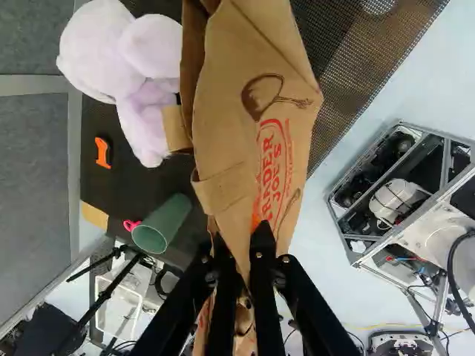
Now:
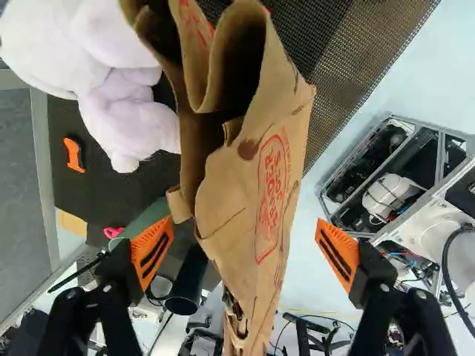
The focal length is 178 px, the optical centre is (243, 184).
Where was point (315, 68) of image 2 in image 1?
[321, 78]
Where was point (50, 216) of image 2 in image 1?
[74, 207]
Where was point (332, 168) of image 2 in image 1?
[339, 174]
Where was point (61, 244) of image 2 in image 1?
[82, 235]
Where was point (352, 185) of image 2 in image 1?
[361, 190]
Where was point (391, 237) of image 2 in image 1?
[397, 240]
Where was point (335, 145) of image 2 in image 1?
[343, 151]
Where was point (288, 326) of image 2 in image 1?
[293, 334]
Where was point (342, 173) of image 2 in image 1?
[350, 178]
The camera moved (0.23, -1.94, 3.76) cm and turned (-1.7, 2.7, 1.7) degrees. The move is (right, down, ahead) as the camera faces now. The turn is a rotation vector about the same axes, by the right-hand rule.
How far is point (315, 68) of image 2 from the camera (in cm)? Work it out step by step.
Same point in image 1: (321, 78)
Lens distortion: small
Corrected for the turn = (321, 78) rotated by (1.7, -2.7, -1.7) degrees = (309, 71)
Parallax in x = 309 - 315 = -6 px, too small to triangulate
Depth by eye: about 32.4 cm
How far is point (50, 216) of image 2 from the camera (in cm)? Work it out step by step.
Same point in image 1: (74, 207)
Lens distortion: too large to triangulate
Depth by eye: about 61.2 cm
